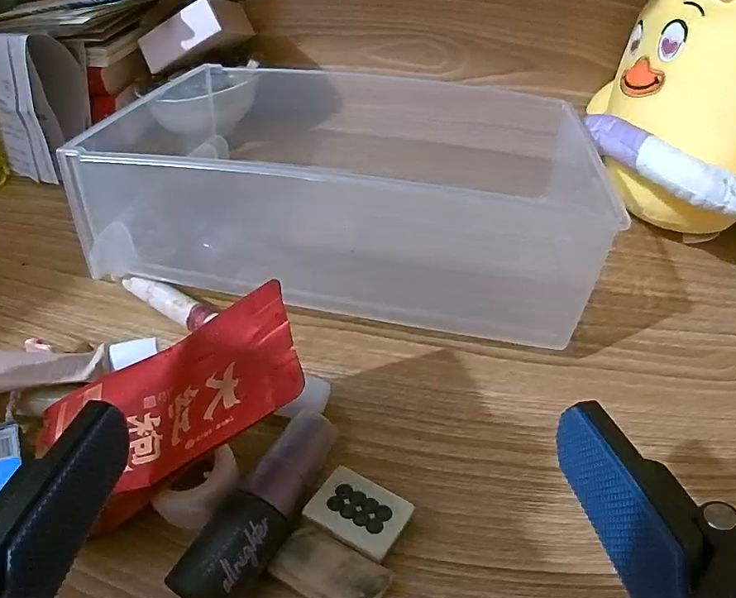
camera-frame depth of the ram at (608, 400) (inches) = Not in view
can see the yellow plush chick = Y
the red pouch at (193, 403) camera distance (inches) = 6.3
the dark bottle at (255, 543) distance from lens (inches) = 6.1
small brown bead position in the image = Small brown bead not visible
